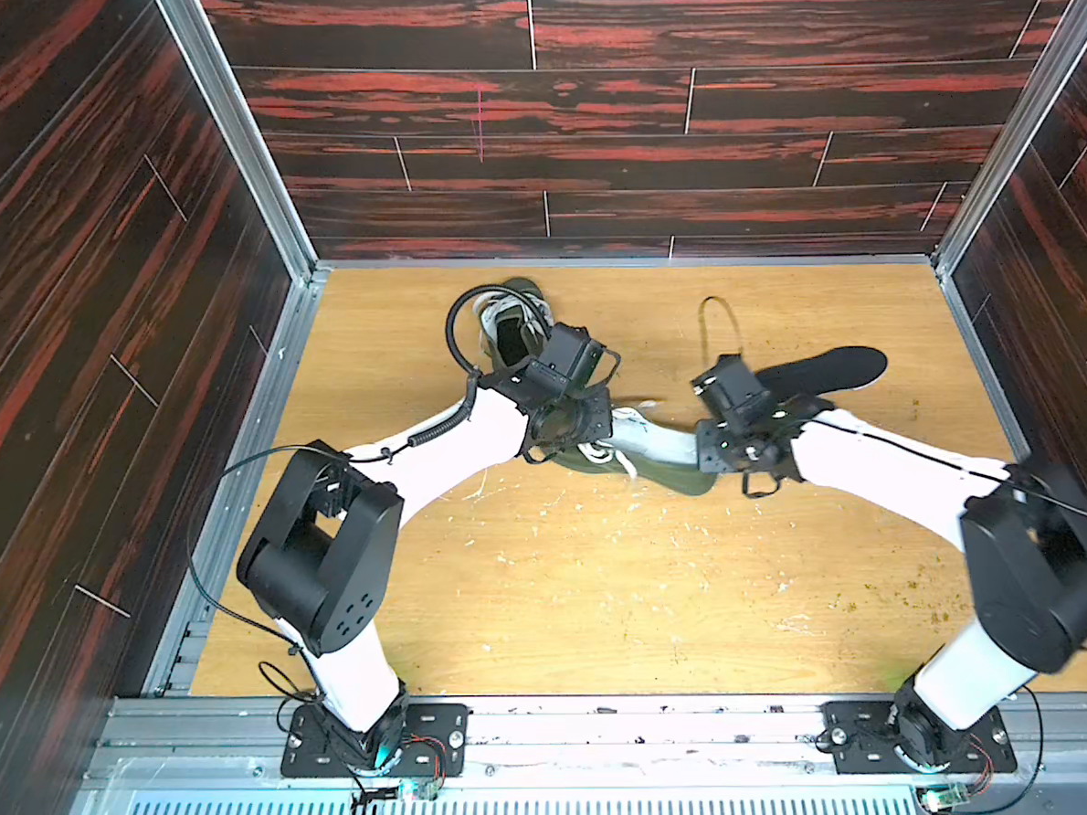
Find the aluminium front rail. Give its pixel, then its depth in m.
(167, 753), 0.743 m
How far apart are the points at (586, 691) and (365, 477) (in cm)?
46.5
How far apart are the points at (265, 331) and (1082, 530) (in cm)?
113.1
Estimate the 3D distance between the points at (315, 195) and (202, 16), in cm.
31.3
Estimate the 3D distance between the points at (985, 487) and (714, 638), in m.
0.452
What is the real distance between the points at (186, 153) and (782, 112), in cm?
85.7
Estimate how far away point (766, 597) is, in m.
0.858
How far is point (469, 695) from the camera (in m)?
0.791
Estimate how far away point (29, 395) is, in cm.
66.2
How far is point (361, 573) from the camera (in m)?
0.464
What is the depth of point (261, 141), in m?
1.057
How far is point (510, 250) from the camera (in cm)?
125.1
